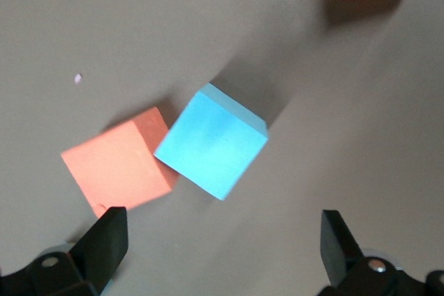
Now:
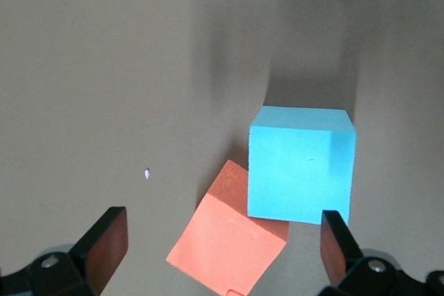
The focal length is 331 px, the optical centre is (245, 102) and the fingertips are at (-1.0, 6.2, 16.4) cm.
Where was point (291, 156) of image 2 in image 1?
[213, 129]
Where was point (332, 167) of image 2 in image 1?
[236, 153]
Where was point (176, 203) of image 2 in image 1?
[88, 116]
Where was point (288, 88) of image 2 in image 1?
[235, 81]
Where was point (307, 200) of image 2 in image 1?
[205, 167]
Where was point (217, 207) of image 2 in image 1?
[133, 136]
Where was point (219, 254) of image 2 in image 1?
[110, 172]
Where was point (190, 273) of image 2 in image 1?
[76, 175]
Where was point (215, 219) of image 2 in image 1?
[125, 143]
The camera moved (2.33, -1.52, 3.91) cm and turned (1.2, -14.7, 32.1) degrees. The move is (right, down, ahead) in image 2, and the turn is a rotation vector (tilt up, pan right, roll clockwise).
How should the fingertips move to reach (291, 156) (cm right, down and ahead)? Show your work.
Match in image 1: (213, 129)
Lens distortion: small
With the camera's turn undone = (213, 129) rotated by (-1.2, 14.7, -32.1) degrees = (316, 126)
Disparity in y = 126 - 156 = -30 px
Pixels from centre = 126 - 102 = 24 px
Depth = (focal length * move down - pixels from centre * move ahead) / disparity = (331 * (-1.52) - 24 * 3.91) / (-30) = (-503.12 - 93.84) / (-30) = -596.96 / (-30) = 19.9 cm
Right of the camera = (x - centre x) * depth / focal length = (291 - 245) * 19.9 / 331 = 2.8 cm
Down from the camera = (y - centre y) * depth / focal length = (156 - 102) * 19.9 / 331 = 3.2 cm
From the fingertips = (right, down, depth) - fingertips = (2.8, 3.2, 19.9) - (-1.0, 6.2, 16.4) = (3.8, -3.0, 3.5) cm
Between the fingers? no
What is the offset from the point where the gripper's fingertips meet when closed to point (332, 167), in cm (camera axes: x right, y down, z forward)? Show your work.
Match in image 1: (236, 153)
Lens distortion: small
With the camera's turn undone = (236, 153) rotated by (-1.2, 14.7, -32.1) degrees = (350, 135)
Disparity in y = 135 - 167 = -32 px
Pixels from centre = 135 - 102 = 33 px
Depth = (focal length * move down - pixels from centre * move ahead) / disparity = (331 * (-1.52) - 33 * 3.91) / (-32) = (-503.12 - 129.03) / (-32) = -632.15 / (-32) = 19.8 cm
Right of the camera = (x - centre x) * depth / focal length = (332 - 245) * 19.8 / 331 = 5.2 cm
Down from the camera = (y - centre y) * depth / focal length = (167 - 102) * 19.8 / 331 = 3.9 cm
From the fingertips = (right, down, depth) - fingertips = (5.2, 3.9, 19.8) - (-1.0, 6.2, 16.4) = (6.2, -2.3, 3.4) cm
Between the fingers? no
